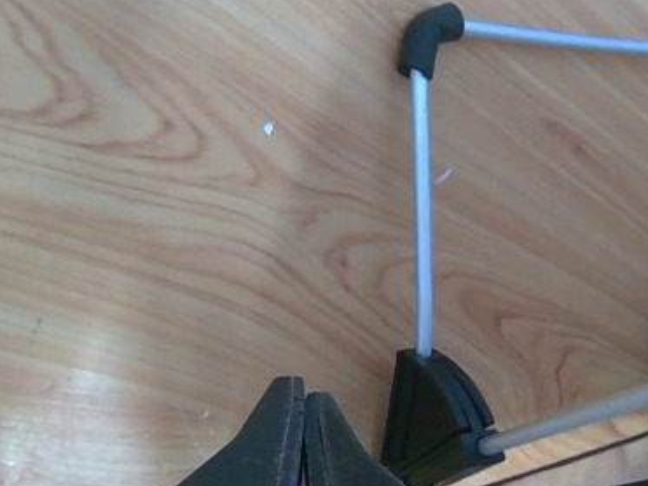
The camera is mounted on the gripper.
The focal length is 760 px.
### Compare the depth of pixel <27, 91> and pixel <425, 131>. Which is farther?
Pixel <425, 131>.

### Estimate how far from the lens pixel <62, 367> is.
17.8 cm.

### Compare the depth of pixel <372, 81> and pixel <2, 306>; which is closer to the camera?
Pixel <2, 306>.

### Estimate, in the real 3D scene, the distance from pixel <372, 81> to pixel <72, 326>.
10.7 cm.

### How far does pixel <376, 138> lie from the point of view of this shot?
22.3 cm.

### Give me the depth of pixel <72, 326>.
17.9 cm.

